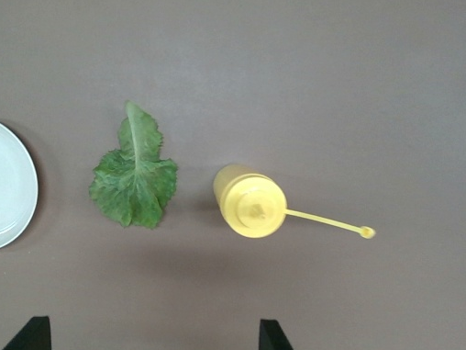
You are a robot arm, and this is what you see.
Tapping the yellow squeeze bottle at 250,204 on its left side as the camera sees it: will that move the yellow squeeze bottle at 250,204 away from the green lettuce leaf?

yes

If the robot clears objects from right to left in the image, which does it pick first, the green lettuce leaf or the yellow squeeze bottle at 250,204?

the yellow squeeze bottle

